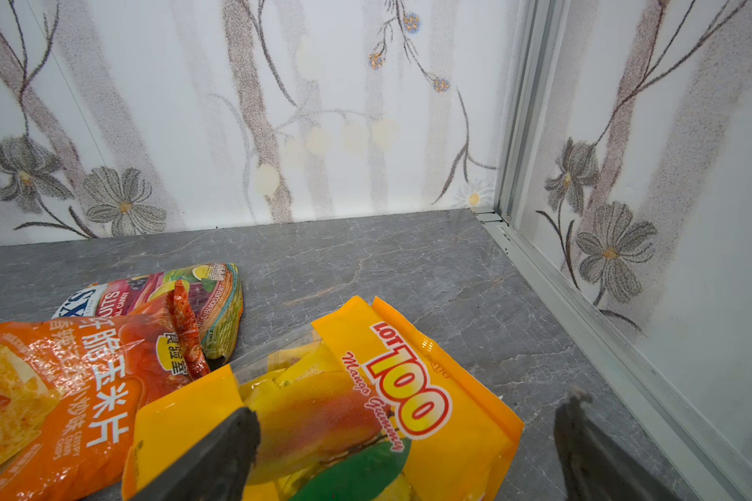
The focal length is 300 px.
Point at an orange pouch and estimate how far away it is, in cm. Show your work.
Position in the image: (63, 377)
Edge pixels: (57, 319), (86, 495)
Apparent span = sqrt((86 - 57)^2 + (495 - 319)^2) = 178 px
Real span: about 10.0 cm
Depth = focal length * real span / apparent span = 300 * 10.0 / 178 = 16.9 cm
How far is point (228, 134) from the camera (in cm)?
42.2
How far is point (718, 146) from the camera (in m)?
0.235
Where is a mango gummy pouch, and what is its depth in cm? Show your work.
Position in the image: (390, 439)
Edge pixels: (141, 413), (513, 413)
Apparent span = 513 - 141 = 372 px
Real span: about 18.8 cm
Depth = focal length * real span / apparent span = 300 * 18.8 / 372 = 15.2 cm
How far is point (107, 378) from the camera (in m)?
0.183
